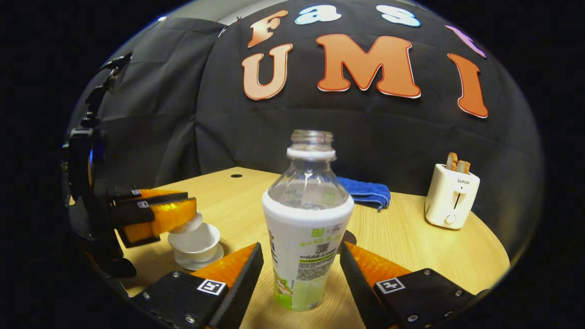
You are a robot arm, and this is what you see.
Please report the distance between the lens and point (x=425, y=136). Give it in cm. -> Close to 37.5 centimeters.
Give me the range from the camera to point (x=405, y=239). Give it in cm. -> The depth is 24.5 centimeters.
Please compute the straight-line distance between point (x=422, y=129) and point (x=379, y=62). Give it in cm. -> About 28.3 centimeters.
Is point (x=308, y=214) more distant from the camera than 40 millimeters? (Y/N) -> Y
